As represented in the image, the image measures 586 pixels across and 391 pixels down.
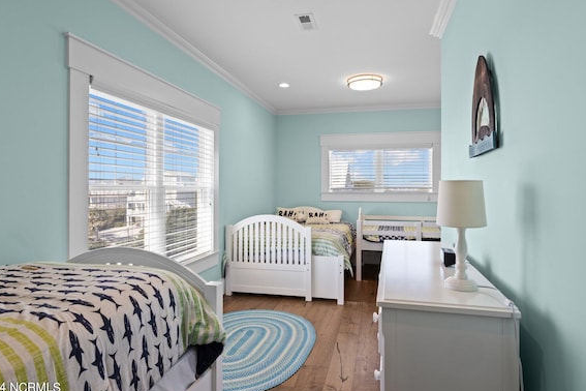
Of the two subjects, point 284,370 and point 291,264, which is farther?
point 291,264

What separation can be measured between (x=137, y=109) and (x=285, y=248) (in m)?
1.90

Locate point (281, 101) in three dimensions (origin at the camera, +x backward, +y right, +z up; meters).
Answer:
(-4.81, -0.16, 1.35)

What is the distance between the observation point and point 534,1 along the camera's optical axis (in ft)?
3.42

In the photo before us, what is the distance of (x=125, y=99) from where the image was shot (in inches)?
90.5

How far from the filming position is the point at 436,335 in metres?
1.10

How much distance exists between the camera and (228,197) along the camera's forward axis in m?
3.75

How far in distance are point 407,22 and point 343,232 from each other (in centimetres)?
250

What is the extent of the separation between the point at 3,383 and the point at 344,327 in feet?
8.00

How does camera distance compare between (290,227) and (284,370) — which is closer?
(284,370)

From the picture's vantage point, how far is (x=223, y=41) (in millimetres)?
2844

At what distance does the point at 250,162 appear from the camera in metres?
4.41

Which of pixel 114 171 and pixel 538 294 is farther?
pixel 114 171

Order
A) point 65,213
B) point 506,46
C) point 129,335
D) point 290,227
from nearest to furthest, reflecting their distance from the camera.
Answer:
point 129,335
point 506,46
point 65,213
point 290,227

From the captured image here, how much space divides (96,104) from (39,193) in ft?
2.20

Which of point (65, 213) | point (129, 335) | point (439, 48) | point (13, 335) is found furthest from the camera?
point (439, 48)

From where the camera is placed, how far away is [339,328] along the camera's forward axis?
109 inches

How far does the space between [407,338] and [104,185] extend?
1.98 metres

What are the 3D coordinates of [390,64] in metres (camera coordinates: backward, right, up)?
(-3.36, 0.99, 1.33)

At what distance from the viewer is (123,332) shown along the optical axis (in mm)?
1016

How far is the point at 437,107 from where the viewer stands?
4.85 m

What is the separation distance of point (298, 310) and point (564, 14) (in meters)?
2.88

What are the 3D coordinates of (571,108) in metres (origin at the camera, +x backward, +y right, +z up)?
(-0.85, 0.72, 0.23)
